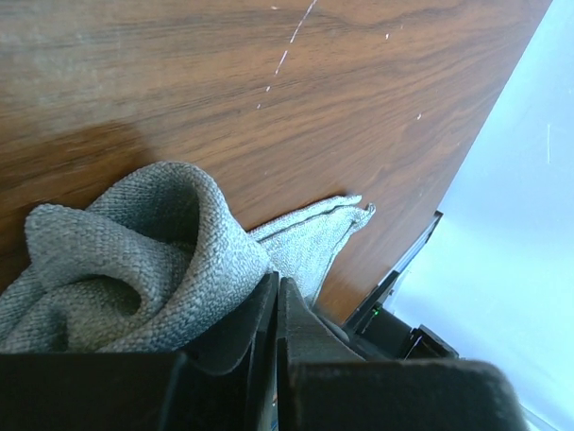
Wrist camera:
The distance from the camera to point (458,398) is 1.2 in.
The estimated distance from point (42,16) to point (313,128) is 3.6 in.
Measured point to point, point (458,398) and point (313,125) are 4.4 in apart.
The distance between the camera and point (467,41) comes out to 9.2 in.
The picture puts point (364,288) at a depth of 17.8 in.
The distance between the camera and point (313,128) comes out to 5.3 in.
